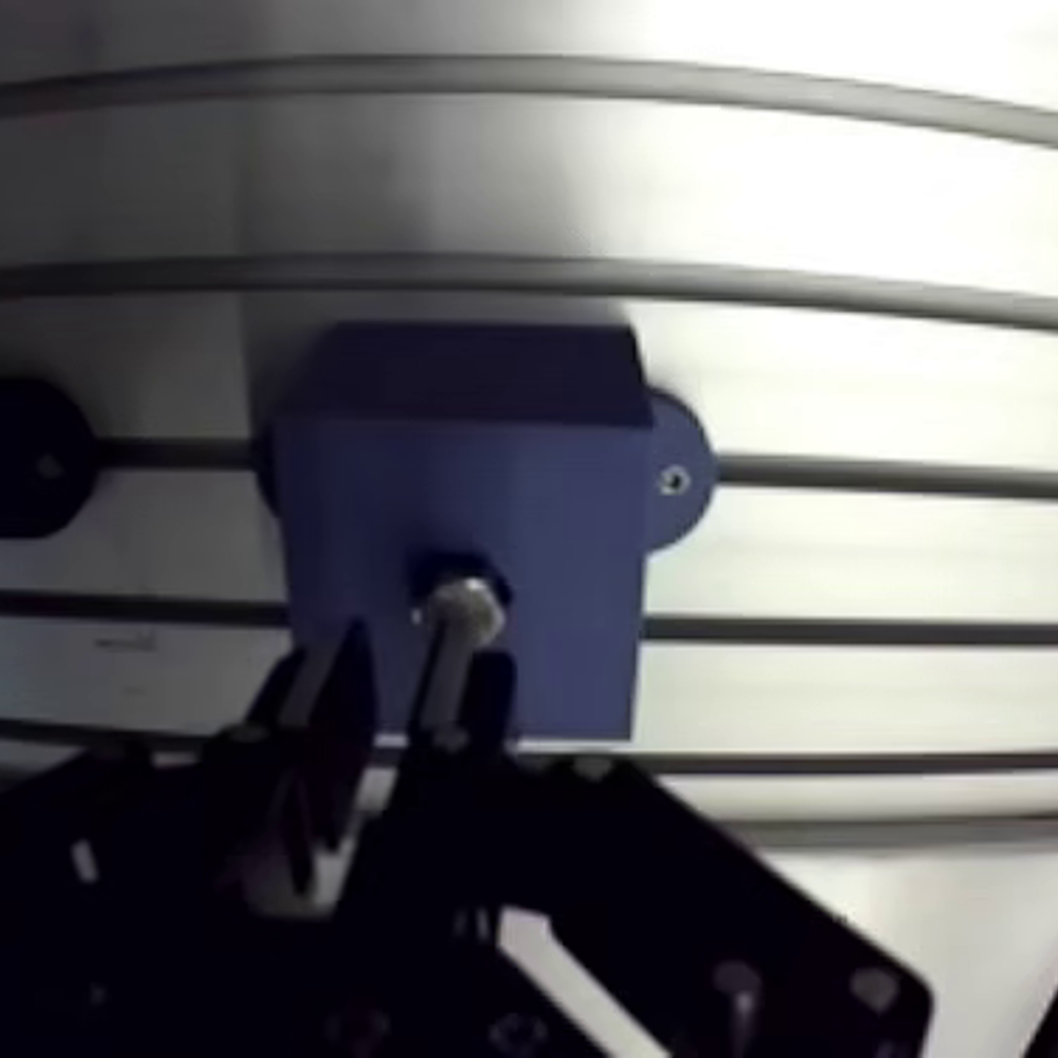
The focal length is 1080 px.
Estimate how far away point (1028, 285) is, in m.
0.26
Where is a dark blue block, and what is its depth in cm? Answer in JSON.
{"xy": [460, 431], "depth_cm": 20.5}
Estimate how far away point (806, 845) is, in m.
0.34
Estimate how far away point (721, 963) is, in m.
0.10
